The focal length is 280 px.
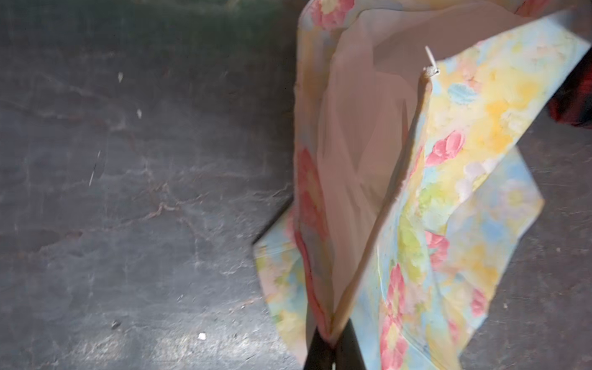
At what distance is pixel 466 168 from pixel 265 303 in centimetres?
21.4

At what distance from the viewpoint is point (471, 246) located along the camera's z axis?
33.7 cm

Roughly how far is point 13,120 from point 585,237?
72.1 cm

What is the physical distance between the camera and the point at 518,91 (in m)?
0.182

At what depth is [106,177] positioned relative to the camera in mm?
241

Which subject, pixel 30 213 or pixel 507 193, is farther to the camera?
pixel 507 193

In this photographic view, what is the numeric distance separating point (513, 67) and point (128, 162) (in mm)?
296

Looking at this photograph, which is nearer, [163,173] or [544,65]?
[544,65]

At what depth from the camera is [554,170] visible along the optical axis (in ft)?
1.288

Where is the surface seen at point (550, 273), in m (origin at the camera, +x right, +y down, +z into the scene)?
(0.394, 0.129, 0.392)

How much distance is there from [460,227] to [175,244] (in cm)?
31.6

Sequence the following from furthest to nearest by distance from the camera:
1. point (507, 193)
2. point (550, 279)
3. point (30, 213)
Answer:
point (550, 279), point (507, 193), point (30, 213)

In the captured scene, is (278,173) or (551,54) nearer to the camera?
(551,54)

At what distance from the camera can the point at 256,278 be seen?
0.273 meters

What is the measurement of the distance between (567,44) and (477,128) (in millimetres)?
75

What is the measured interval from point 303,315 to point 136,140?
0.208 meters

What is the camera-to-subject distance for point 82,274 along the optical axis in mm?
239

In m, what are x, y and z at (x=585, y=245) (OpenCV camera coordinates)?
(0.486, 0.095, 0.417)

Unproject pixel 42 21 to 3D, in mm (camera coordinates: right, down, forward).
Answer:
(-183, -112, 229)

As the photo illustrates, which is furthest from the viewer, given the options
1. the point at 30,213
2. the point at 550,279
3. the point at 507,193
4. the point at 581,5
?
the point at 550,279

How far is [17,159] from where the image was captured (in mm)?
228

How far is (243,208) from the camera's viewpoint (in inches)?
10.58

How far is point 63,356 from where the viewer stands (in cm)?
23.7
